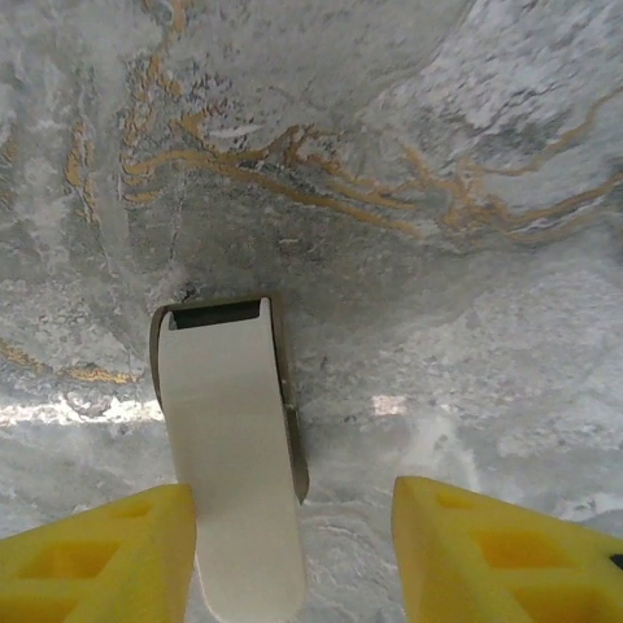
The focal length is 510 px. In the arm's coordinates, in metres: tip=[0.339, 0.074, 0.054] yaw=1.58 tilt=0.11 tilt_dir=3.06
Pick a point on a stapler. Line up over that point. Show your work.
Stapler: pixel (218, 353)
Going straight down, the gripper lands at: (294, 494)
Offset right in the picture ~ -0.013 m
Offset up in the picture ~ 0.026 m
Picture right, in the arm's axes = (cos(yaw), sin(yaw)) = (cos(1.58), sin(1.58)) = (-0.009, 1.000)
Picture up, in the arm's axes = (-sin(yaw), cos(yaw)) = (-1.000, -0.009)
Move = offset right * picture right + offset up * picture up = -0.013 * (-0.009, 1.000) + 0.026 * (-1.000, -0.009) = (-0.026, -0.013) m
Target = tip + move = (0.339, 0.074) + (-0.026, -0.013) = (0.313, 0.061) m
Length of the move = sqrt((-0.026)**2 + (-0.013)**2) = 0.029 m
Lined up before the move (within 0.02 m)? 0.029 >= 0.02, so no
